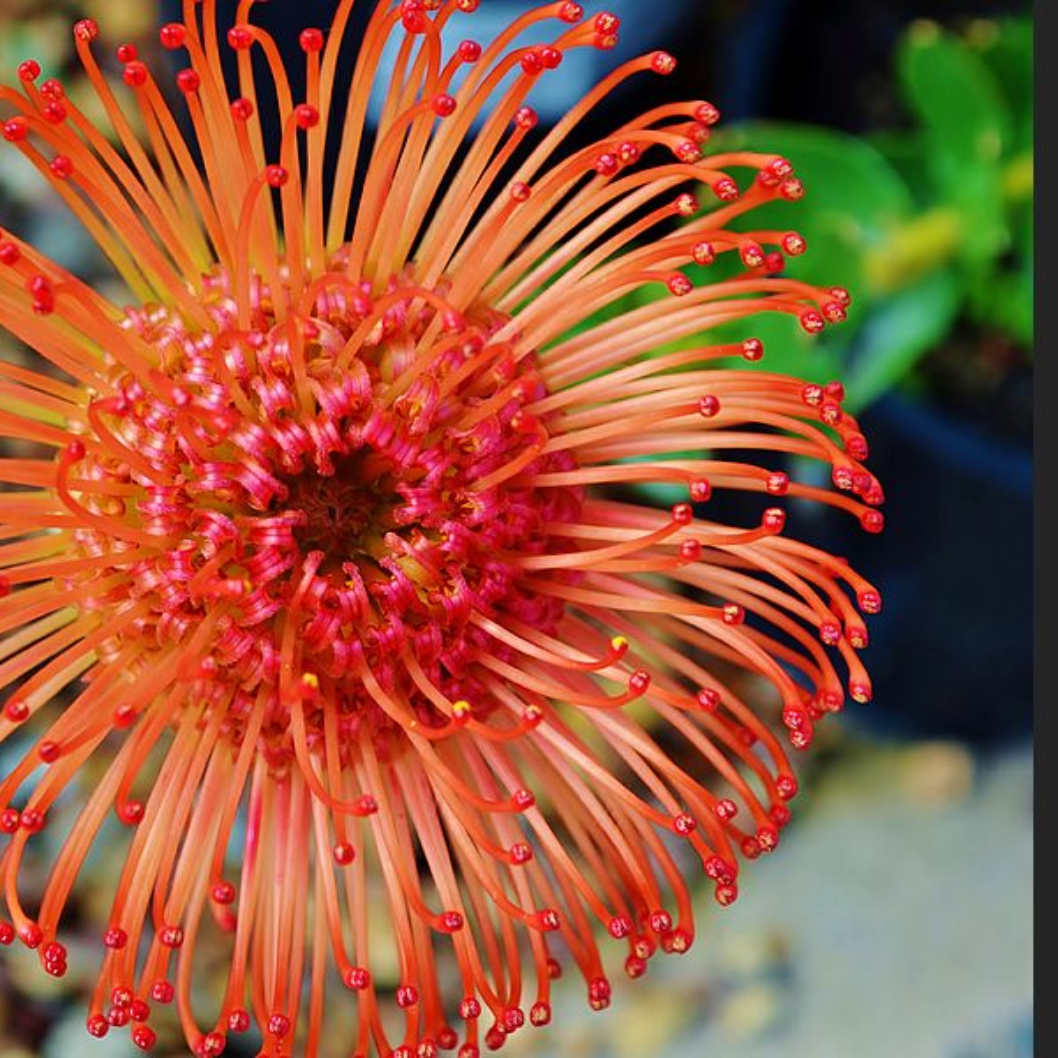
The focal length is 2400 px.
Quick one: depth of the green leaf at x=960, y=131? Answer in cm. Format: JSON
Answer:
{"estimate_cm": 62.3}
